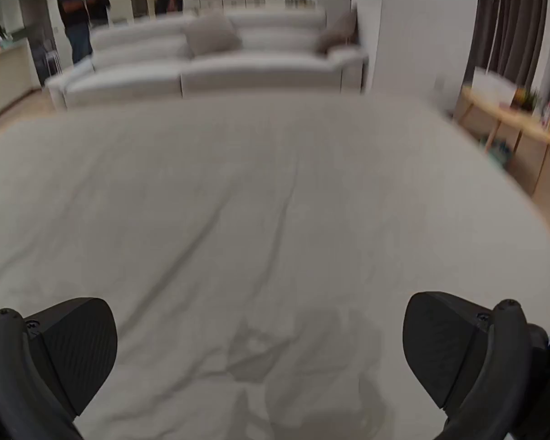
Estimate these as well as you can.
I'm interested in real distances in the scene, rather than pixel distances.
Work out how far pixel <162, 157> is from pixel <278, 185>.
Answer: approx. 28.6 cm
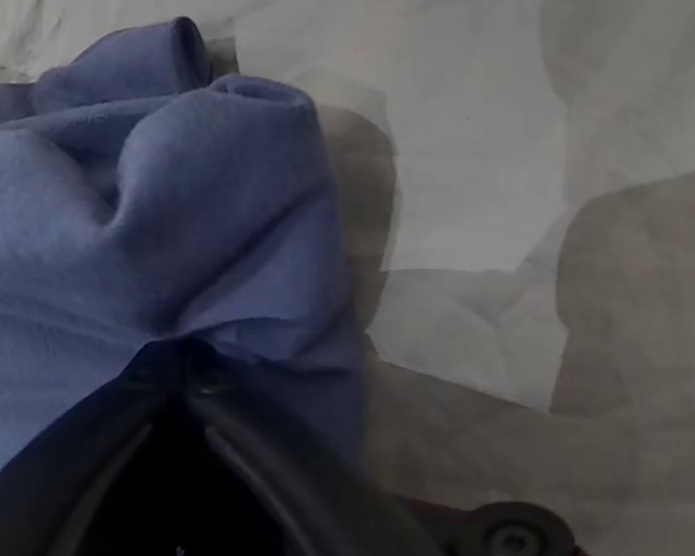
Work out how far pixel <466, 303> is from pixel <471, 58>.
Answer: approx. 4.5 cm
